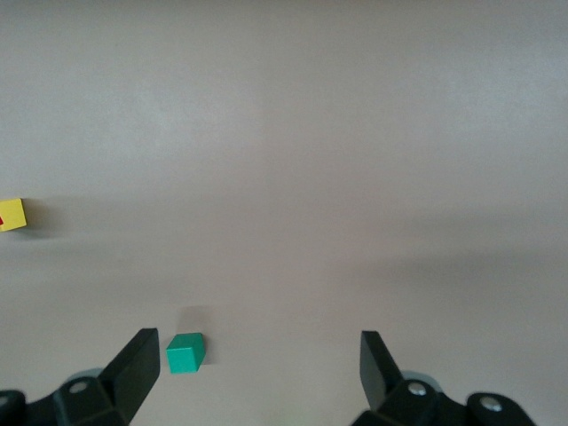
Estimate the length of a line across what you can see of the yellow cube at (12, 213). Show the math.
Actual size ≈ 5.4 cm
Edges: (10, 198), (14, 229)
Size in the image = √((14 − 10)² + (229 − 198)²) = 31 px
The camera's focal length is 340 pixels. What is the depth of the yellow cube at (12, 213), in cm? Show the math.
Depth = focal length × actual size / size in the image = 340 × 5.4 / 31 = 59.2 cm
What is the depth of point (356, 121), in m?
0.55
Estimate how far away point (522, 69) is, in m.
0.52
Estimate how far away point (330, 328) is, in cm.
61.4
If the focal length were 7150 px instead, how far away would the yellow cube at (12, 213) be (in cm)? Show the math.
Depth = focal length × actual size / size in the image = 7150 × 5.4 / 31 = 1245.5 cm
